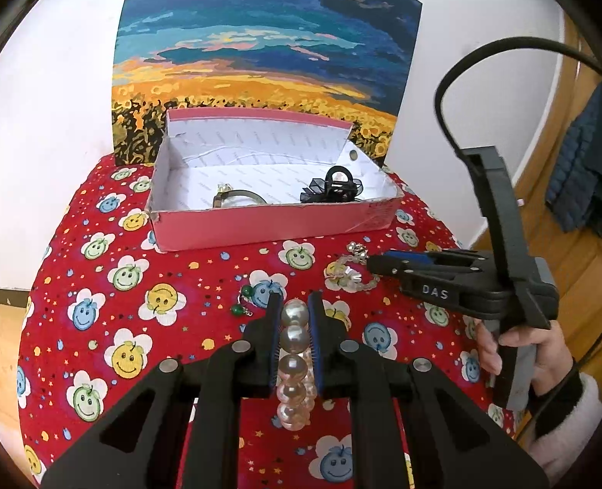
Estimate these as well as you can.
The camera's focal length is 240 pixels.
<question>Where in the image can you see a pink box? It may not be in the frame, in which case answer 'none'.</question>
<answer><271, 225></answer>
<question>depth from camera for the sunflower painting at <264, 71>
In millimetres, please. It may not be in the frame, in which case answer 'none'.</question>
<answer>305 mm</answer>
